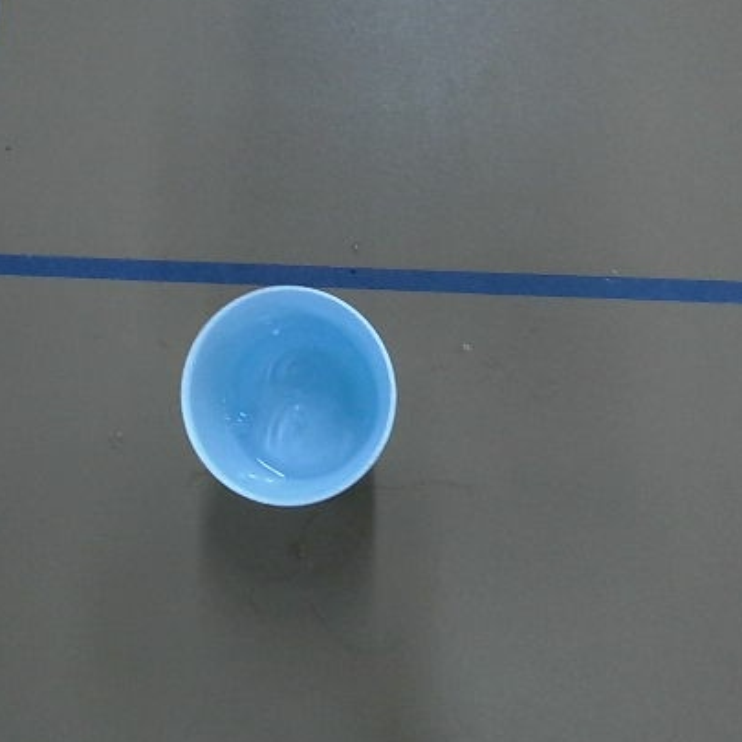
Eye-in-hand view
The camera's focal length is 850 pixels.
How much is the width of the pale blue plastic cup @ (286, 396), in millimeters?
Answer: approximately 79 mm
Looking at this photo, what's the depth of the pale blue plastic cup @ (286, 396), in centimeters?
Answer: approximately 36.2 cm
